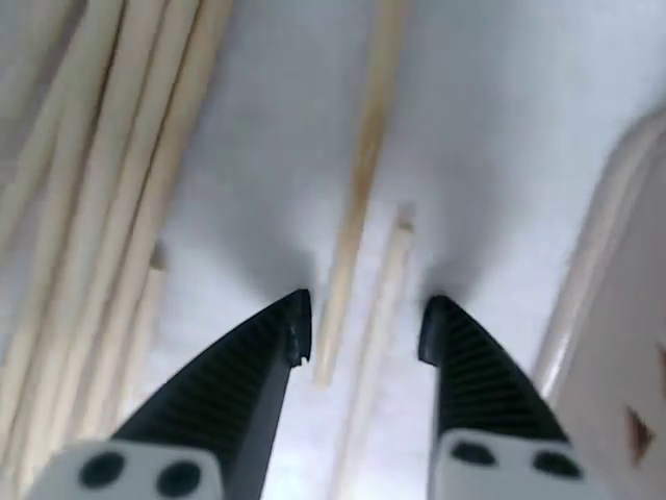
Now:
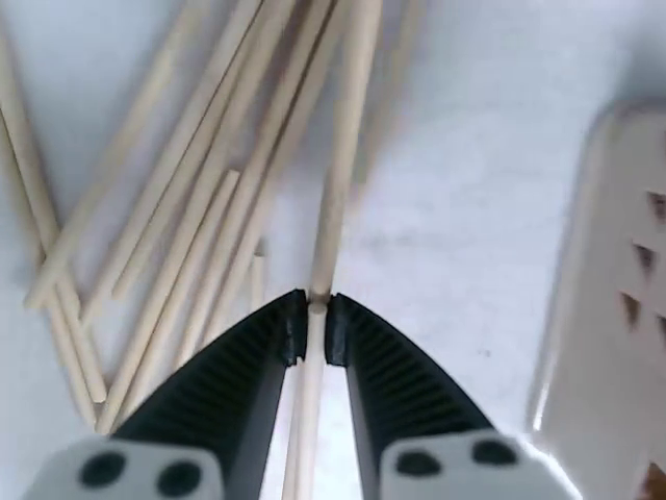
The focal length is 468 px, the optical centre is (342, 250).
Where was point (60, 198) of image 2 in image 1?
out of view
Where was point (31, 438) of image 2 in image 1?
out of view
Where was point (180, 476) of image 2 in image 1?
on the gripper
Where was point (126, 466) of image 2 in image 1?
on the gripper
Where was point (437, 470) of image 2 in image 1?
on the gripper
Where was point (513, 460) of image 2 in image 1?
on the gripper
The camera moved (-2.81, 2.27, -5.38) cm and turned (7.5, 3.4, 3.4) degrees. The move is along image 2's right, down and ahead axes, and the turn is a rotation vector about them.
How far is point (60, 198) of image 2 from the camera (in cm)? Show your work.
In image 1: out of view, so can't triangulate
Depth by eye ≈ 14.7 cm
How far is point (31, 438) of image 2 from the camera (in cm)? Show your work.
In image 1: out of view, so can't triangulate
Depth by eye ≈ 17.1 cm
